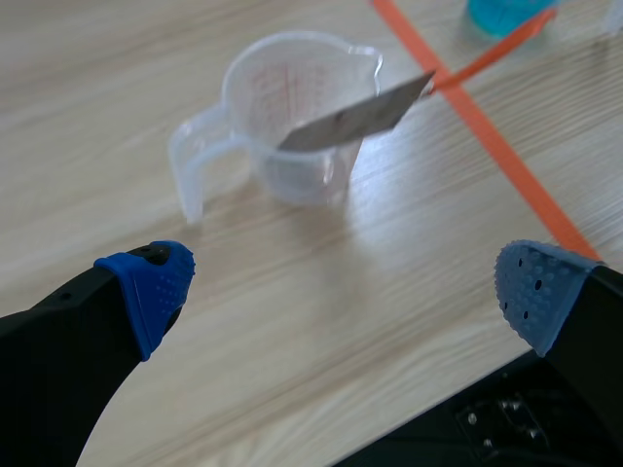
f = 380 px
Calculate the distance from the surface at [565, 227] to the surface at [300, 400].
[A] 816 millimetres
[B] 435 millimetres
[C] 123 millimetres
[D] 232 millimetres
[D] 232 millimetres

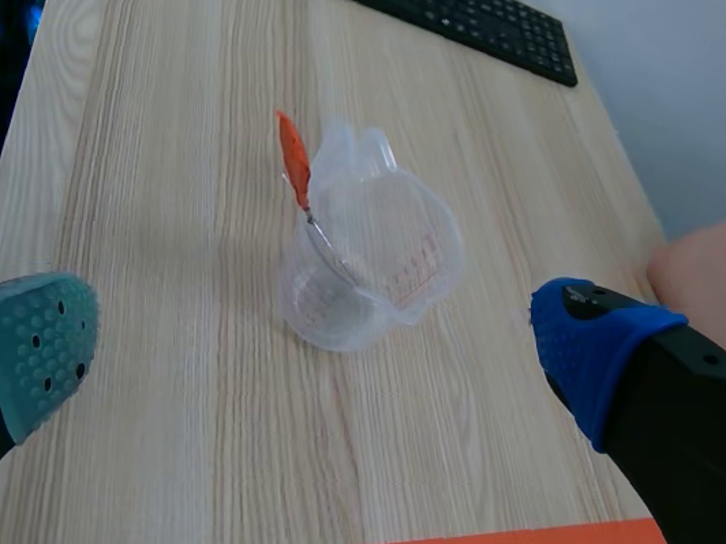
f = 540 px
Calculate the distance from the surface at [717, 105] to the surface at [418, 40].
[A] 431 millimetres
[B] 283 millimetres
[A] 431 millimetres

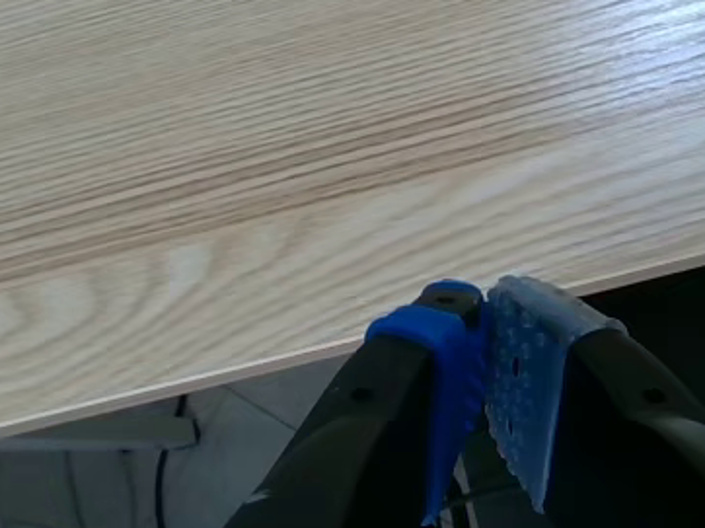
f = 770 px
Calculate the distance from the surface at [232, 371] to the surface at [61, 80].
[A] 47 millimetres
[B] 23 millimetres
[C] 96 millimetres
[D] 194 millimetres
[C] 96 millimetres

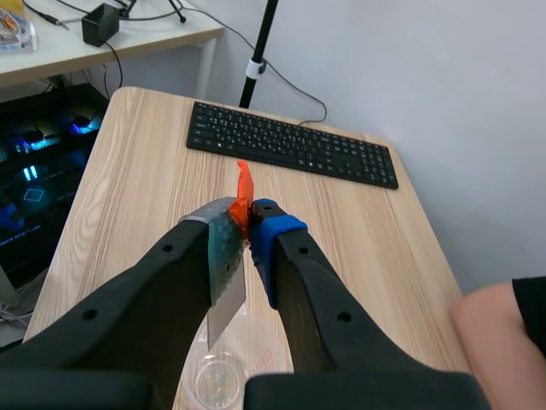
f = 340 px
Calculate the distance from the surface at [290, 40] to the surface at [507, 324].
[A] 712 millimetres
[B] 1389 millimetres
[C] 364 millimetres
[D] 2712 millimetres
[A] 712 millimetres

